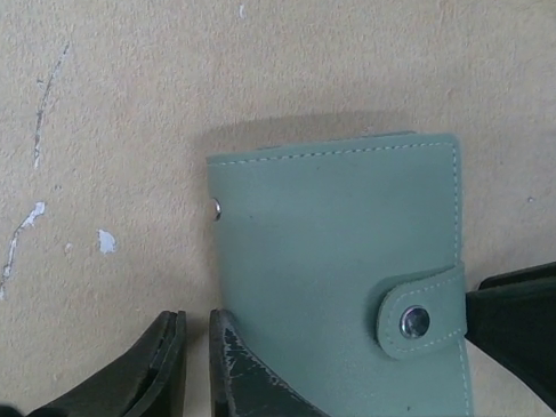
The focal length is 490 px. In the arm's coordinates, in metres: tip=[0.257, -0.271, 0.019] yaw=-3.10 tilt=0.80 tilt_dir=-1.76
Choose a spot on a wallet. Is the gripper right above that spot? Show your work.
Wallet: at (338, 225)
Where the gripper would land: (193, 317)
Gap right in the image ≈ 0.036 m
Gap up in the image ≈ 0.030 m
Image right, in the arm's axes = (cos(yaw), sin(yaw)) = (cos(-3.10), sin(-3.10)) = (-0.999, -0.042)
Image up, in the arm's axes = (-sin(yaw), cos(yaw)) = (0.042, -0.999)
Move = gap right · image right + gap up · image up = 0.036 · (-0.999, -0.042) + 0.030 · (0.042, -0.999) = (-0.035, -0.031) m
Target = tip + move = (0.257, -0.271) + (-0.035, -0.031) = (0.222, -0.302) m
Length of the move = √((-0.035)² + (-0.031)²) = 0.047 m
Lined up (within 0.02 m)? 0.047 ≥ 0.02, so no
